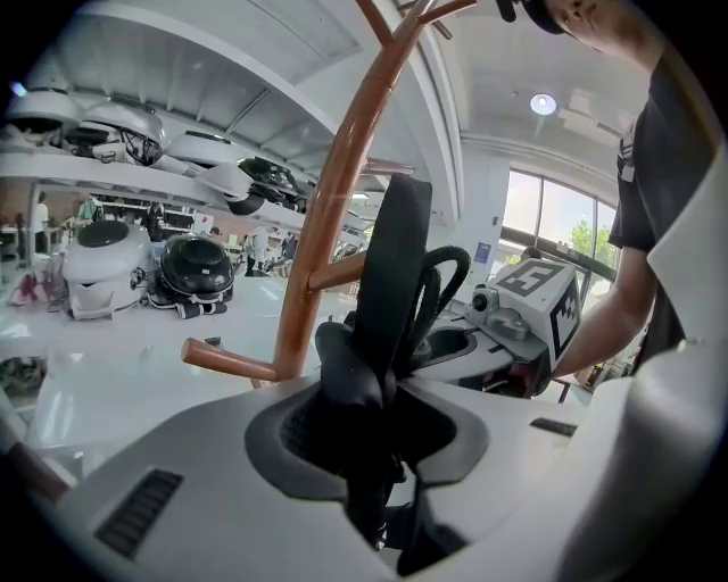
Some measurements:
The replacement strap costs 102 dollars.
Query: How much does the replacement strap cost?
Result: 102 dollars
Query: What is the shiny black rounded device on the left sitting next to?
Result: It is next to a white rounded device with a dark top.
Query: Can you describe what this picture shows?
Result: A fisheye view of a bright workshop shows a brown branching stand and a black strap behind a pale gripper, with helmet-like devices on the left and a person in a dark shirt on the right.
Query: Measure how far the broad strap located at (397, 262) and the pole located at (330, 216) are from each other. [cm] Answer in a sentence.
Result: The distance from the broad strap located at (397, 262) to the pole located at (330, 216) is 8.9 cm.
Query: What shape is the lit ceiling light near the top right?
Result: Round
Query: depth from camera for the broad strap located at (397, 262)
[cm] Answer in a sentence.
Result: In camera coordinates, the broad strap located at (397, 262) has a depth of 8.0 cm.
